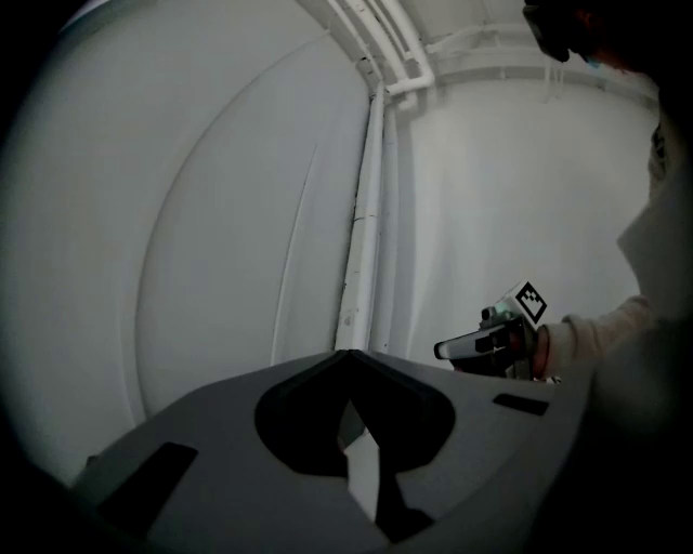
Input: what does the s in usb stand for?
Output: serial
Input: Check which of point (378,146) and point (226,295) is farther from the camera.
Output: Point (378,146).
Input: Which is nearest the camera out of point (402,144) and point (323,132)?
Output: Point (323,132).
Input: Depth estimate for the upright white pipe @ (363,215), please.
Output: 56.8 centimetres.
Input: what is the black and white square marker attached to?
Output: the device in the person's hand
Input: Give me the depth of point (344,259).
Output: 58.2 centimetres.
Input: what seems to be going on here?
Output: someone is holding up a handheld device near a plain wall, but no clear task is visible.
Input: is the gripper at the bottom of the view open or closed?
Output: looks closed, tips together
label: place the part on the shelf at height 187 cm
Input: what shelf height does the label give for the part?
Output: 187 cm
